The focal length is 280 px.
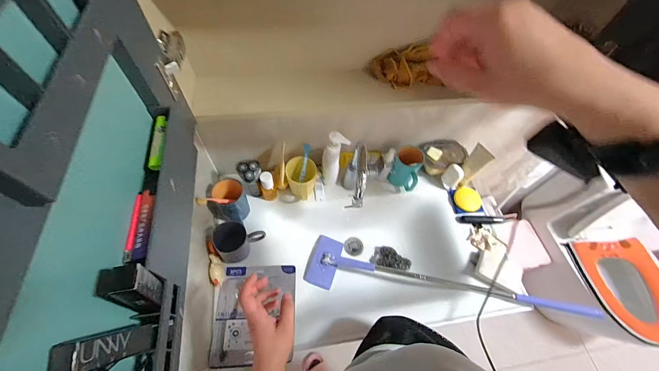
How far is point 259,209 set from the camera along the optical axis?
2.739 ft

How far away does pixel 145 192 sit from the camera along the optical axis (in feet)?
0.984

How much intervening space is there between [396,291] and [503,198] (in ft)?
2.819

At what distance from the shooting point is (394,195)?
3.027 ft

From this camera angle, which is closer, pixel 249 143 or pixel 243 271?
pixel 243 271

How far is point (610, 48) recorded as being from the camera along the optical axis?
46.5cm

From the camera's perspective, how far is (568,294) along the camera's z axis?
1.235 meters

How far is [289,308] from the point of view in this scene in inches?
16.74

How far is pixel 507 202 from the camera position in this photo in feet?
4.196

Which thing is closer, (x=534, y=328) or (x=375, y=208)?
(x=375, y=208)

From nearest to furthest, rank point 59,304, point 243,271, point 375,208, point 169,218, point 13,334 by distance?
point 13,334 < point 59,304 < point 169,218 < point 243,271 < point 375,208

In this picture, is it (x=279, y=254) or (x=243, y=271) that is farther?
(x=279, y=254)

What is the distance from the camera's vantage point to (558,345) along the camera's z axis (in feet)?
4.848

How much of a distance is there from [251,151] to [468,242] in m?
0.699

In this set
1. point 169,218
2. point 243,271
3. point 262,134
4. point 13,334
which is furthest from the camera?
point 262,134

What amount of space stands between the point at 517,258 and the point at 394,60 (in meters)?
1.210

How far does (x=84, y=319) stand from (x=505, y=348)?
2.068m

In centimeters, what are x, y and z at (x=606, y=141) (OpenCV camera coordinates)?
(22.1, -3.5, 22.2)

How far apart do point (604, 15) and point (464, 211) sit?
21.10 inches

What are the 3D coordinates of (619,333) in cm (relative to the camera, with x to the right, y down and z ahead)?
(118.6, 60.4, 113.6)

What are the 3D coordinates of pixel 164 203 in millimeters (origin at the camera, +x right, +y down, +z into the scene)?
(-178, 20, 300)

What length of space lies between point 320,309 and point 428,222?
42.5 cm

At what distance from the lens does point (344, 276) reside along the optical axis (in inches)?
32.97
